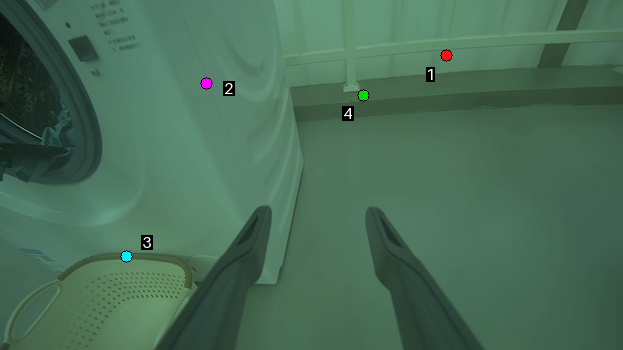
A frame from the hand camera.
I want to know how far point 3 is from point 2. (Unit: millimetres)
388
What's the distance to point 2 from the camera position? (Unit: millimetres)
272
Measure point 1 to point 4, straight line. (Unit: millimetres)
430
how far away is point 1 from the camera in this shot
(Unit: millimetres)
1068
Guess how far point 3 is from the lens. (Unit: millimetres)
453
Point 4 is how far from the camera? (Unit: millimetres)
1063
